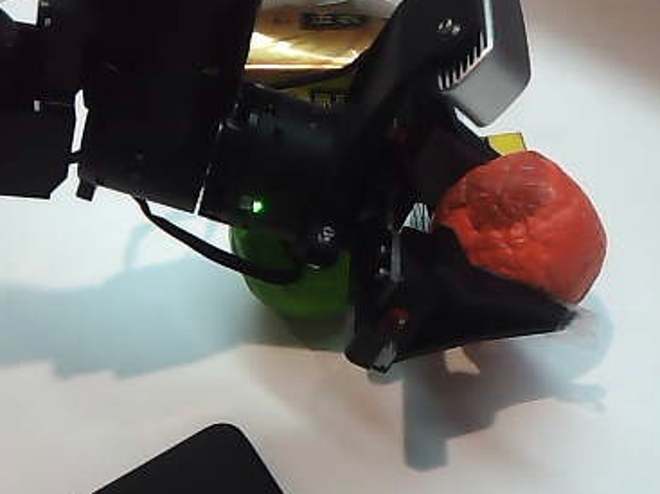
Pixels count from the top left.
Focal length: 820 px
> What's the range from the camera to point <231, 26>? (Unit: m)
About 0.280 meters.
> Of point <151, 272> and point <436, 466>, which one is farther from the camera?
Point <151, 272>.
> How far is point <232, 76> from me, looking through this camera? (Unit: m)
About 0.300 meters.
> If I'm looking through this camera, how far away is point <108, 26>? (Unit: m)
About 0.272 meters.
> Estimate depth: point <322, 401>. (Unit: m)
About 0.399 meters.
